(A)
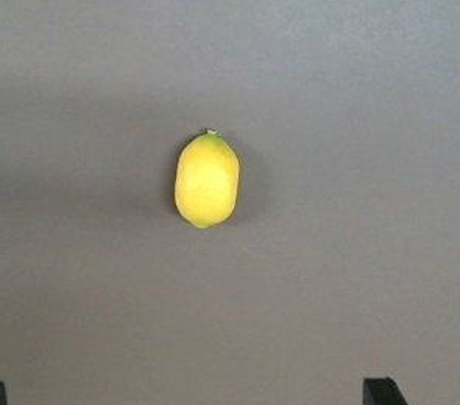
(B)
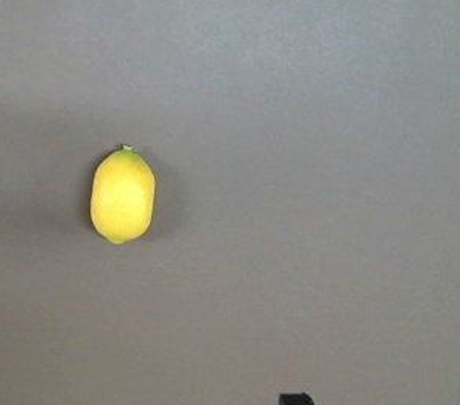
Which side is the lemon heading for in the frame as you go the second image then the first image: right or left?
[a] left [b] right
[b]
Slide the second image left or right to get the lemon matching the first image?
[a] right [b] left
[a]
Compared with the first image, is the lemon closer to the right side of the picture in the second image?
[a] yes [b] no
[b]
